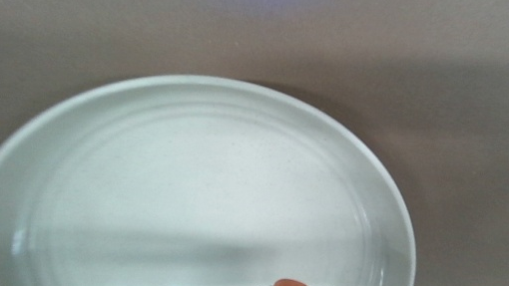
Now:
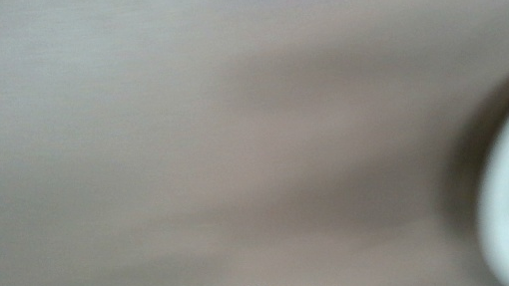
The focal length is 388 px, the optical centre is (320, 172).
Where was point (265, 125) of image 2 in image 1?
out of view
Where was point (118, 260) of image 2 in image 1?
out of view
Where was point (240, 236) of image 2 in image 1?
out of view
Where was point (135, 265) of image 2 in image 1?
out of view
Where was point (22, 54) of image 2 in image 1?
out of view
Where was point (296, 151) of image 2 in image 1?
out of view
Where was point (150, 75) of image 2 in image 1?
out of view
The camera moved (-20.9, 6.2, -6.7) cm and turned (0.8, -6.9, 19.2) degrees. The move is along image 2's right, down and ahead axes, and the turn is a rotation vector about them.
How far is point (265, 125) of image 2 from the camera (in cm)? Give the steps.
Match in image 1: out of view, so can't triangulate
Estimated depth ≈ 23.3 cm
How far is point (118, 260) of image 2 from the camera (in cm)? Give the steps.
Match in image 1: out of view, so can't triangulate
Estimated depth ≈ 25.1 cm
